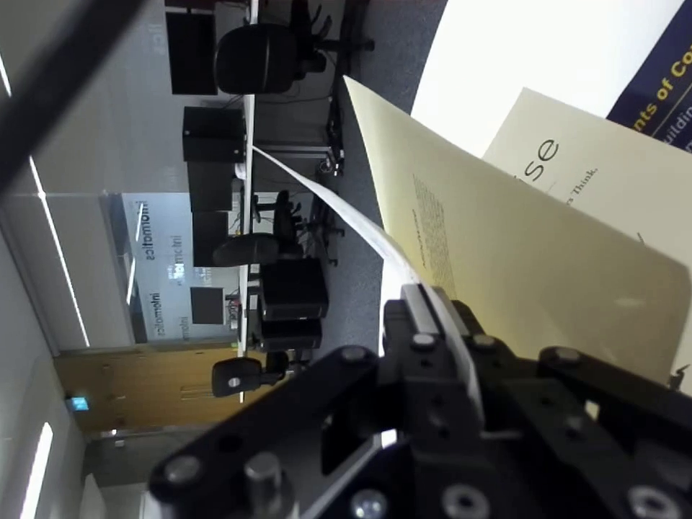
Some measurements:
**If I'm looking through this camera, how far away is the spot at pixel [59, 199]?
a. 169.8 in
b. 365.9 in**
a.

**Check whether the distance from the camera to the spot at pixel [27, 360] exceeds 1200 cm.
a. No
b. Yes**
a.

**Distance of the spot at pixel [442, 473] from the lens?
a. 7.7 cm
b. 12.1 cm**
a.

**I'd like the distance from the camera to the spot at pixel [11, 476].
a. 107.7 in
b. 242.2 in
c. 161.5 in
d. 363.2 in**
c.

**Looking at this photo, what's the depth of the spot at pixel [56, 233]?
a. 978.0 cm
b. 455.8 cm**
b.

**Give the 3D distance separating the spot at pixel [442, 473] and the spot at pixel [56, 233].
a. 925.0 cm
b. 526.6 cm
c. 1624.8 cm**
b.

